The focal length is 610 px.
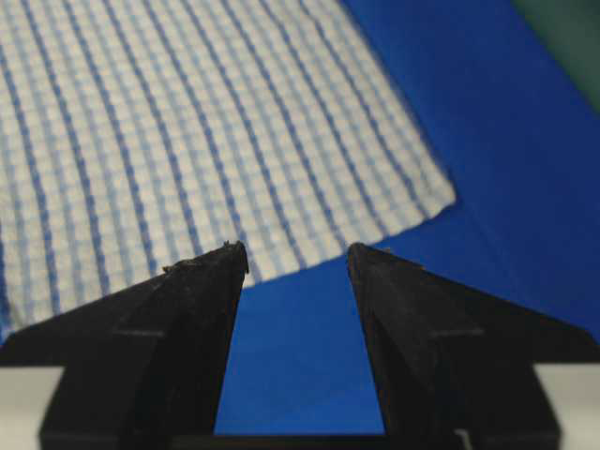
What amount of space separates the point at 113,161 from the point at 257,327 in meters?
0.136

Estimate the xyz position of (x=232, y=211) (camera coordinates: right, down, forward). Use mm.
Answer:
(-36, -13, 350)

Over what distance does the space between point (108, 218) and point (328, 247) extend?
0.128 meters

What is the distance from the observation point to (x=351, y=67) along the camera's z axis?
0.406m

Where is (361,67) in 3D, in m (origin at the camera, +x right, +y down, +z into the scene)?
(0.044, -0.111, 0.406)

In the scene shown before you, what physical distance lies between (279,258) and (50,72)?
0.194 metres

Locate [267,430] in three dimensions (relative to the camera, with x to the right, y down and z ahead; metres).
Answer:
(-0.014, 0.098, 0.303)

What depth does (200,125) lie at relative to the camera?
377 mm

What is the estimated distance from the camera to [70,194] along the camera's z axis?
356 millimetres

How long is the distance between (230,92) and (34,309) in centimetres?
17.6

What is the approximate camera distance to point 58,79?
388 millimetres

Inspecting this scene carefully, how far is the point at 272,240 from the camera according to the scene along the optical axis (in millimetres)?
345

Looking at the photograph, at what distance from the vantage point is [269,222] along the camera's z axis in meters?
0.349

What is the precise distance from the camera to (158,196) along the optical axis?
357mm

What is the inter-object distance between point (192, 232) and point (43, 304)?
3.44 inches

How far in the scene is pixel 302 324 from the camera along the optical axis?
32.9cm

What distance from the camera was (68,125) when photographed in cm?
37.6

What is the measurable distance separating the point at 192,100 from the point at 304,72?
7.6 centimetres
